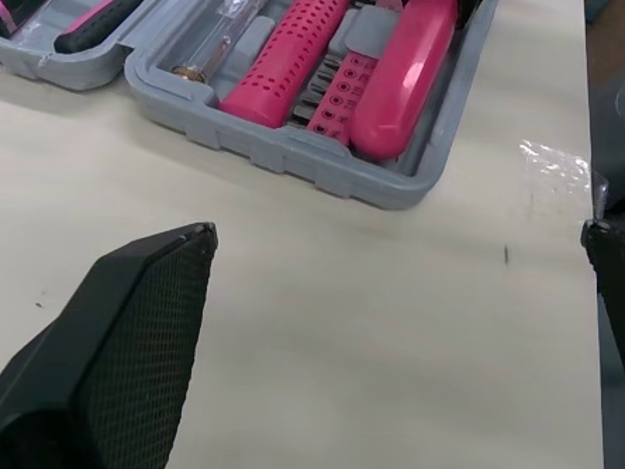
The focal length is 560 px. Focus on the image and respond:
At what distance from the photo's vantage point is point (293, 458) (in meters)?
0.140

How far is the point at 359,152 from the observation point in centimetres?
18.1

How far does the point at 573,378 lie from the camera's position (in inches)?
6.17

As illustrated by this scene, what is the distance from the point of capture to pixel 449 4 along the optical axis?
18.6 cm

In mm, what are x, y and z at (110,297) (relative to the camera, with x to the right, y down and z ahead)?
(-24, 8, 70)

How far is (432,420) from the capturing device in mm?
149

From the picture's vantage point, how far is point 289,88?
19.5 cm

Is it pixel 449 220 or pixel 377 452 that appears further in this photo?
pixel 449 220

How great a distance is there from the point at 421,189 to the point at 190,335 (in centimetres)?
10.1

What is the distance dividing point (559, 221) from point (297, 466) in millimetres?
116

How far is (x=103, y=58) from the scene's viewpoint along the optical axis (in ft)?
0.625

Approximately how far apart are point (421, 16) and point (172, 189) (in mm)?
103

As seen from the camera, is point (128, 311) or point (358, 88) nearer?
point (128, 311)

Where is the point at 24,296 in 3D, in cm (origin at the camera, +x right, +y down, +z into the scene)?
(-7.9, 1.7, 15.9)

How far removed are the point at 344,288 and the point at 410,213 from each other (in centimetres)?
3.5

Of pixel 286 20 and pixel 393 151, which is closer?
pixel 393 151

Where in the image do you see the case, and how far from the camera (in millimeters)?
(279, 147), 175 millimeters

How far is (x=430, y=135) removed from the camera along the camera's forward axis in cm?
18.5
